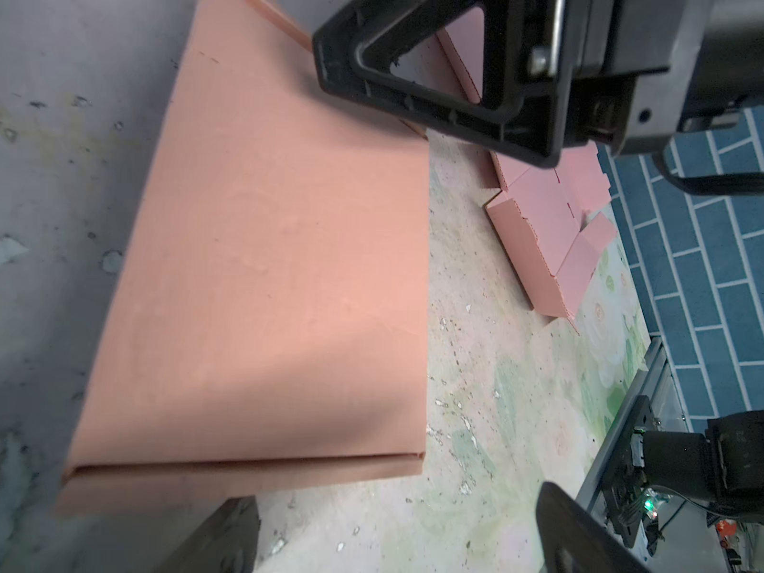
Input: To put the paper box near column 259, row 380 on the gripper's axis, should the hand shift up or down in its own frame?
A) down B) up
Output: B
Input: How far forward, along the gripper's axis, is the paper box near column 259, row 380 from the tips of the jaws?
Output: 1.4 cm
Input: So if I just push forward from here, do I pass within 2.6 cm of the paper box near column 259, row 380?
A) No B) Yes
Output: A
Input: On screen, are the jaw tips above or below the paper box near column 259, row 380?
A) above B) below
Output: B
